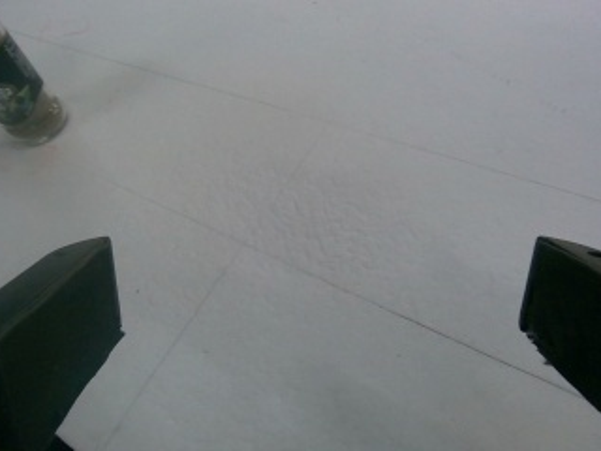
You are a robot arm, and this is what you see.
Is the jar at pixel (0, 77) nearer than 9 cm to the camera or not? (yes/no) No.
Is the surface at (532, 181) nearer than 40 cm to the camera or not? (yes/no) Yes.
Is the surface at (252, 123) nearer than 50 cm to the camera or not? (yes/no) Yes.
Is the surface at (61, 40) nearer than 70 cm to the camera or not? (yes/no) Yes.
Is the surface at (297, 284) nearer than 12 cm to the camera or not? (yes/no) No.
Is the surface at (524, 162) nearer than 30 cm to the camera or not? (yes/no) Yes.
